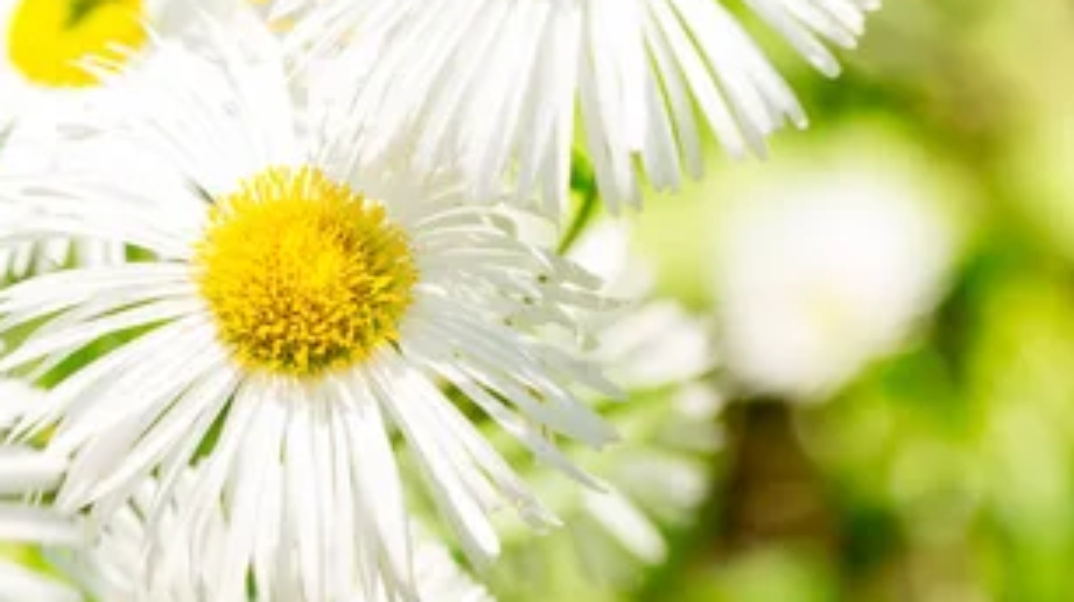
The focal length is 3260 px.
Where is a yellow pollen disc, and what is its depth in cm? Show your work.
Pixel: (302, 274)
Edges: (204, 236), (404, 313)
Span in the image = √((404 − 204)² + (313 − 236)²) = 214 px
Real span ≈ 1.2 cm
Depth = focal length × real span ÷ span in the image = 3260 × 1.2 ÷ 214 = 18.3 cm
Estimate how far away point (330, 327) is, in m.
0.183
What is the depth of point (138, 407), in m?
0.179
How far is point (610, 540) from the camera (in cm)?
21.9
